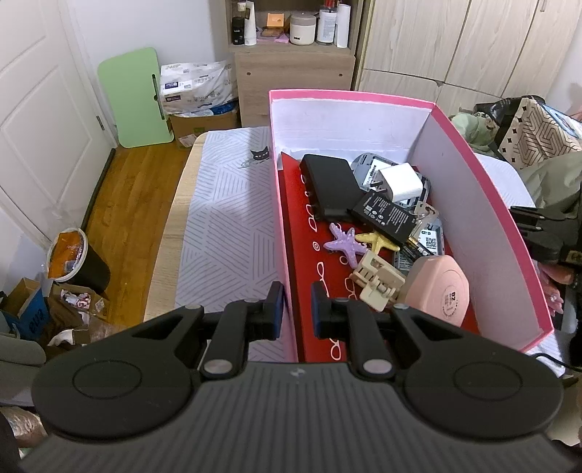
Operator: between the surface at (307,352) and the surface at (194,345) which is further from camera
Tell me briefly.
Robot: Probably the surface at (307,352).
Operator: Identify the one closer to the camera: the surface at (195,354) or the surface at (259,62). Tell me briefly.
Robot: The surface at (195,354) is closer to the camera.
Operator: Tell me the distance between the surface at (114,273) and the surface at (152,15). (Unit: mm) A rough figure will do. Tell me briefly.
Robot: It comes to 1217 millimeters.
